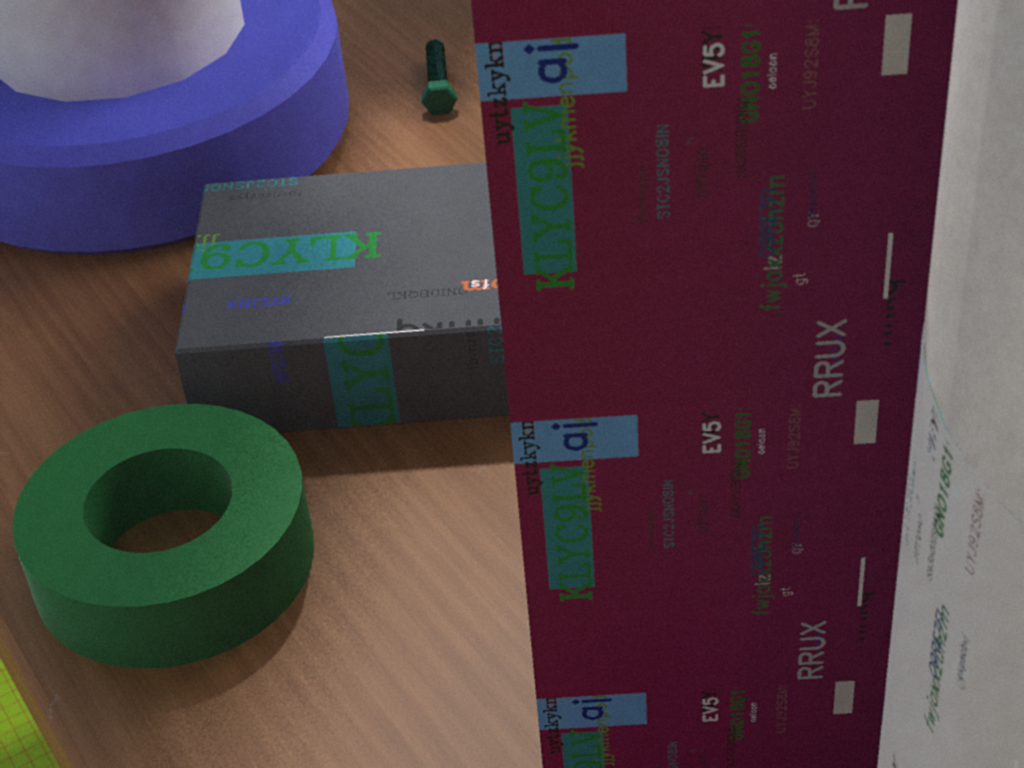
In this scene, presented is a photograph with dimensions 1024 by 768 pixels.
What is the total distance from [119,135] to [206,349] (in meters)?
0.09

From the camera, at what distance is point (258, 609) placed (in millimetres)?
368

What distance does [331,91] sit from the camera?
1.636 ft

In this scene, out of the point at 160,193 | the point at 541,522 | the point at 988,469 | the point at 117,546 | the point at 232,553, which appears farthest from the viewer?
the point at 160,193

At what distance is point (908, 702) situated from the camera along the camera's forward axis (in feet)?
0.68

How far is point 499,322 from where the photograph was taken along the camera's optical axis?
1.318 feet

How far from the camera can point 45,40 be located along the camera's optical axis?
0.46 m

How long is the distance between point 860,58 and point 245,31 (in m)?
0.32

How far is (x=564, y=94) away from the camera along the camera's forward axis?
8.47 inches

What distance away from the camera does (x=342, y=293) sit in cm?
41.4

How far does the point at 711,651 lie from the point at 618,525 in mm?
33

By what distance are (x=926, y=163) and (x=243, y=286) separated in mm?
228

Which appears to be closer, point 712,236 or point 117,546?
point 712,236

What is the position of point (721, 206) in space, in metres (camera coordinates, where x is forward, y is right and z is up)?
(0.226, 0.027, 0.023)

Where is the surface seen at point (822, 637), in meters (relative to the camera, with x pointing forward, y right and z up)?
(0.280, 0.049, -0.040)

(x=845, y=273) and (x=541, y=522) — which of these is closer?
(x=845, y=273)

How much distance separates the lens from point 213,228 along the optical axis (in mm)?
438

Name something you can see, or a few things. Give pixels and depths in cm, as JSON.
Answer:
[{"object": "box", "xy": [346, 300], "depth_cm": 41.2}]
